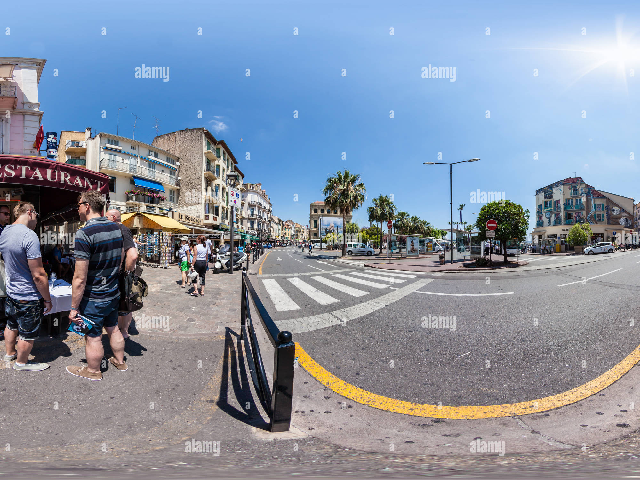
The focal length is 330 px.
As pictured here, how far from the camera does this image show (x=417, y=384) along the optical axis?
3.27 metres

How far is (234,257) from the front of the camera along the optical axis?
642 inches

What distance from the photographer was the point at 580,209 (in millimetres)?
53704

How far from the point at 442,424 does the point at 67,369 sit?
3.68 metres

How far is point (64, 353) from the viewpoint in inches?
157

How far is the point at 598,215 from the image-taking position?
2101 inches

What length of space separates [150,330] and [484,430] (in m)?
4.42

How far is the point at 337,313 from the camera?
6155 mm

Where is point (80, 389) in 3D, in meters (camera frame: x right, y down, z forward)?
(-2.16, 1.37, 3.20)

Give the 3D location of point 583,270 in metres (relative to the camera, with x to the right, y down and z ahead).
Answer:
(11.39, 1.33, 13.36)

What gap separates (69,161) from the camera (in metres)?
30.7

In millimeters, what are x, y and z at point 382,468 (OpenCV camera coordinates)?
(445, 1577, 2259)

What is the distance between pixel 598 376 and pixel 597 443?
1290 mm

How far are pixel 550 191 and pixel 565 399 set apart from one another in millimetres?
69148

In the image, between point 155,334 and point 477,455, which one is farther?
point 155,334

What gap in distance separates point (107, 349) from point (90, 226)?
1.63 metres

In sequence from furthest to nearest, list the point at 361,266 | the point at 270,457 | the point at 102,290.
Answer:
the point at 361,266
the point at 102,290
the point at 270,457

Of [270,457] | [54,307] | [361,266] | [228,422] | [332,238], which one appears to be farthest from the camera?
[332,238]

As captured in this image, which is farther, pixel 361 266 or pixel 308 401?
pixel 361 266

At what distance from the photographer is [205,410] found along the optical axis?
290cm

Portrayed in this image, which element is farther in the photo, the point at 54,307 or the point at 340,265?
the point at 340,265

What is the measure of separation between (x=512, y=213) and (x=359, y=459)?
19.9m

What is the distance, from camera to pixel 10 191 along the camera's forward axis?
264 inches
